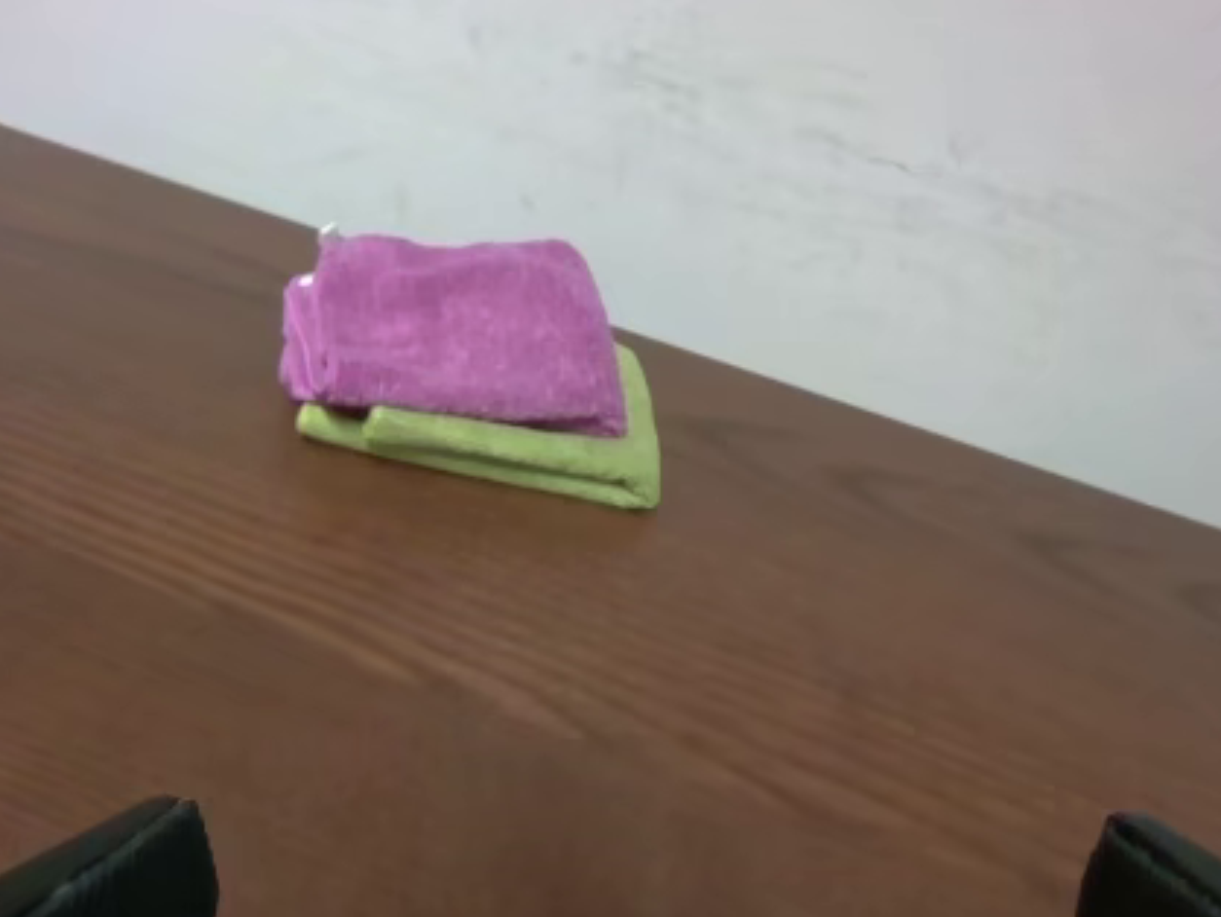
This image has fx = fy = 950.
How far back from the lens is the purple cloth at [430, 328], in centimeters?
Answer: 44.0 cm
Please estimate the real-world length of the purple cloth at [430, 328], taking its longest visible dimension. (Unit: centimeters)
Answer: 15.3 cm
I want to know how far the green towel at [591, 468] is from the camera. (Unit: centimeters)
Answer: 44.1 cm
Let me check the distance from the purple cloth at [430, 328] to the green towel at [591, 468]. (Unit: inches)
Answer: 3.9 in
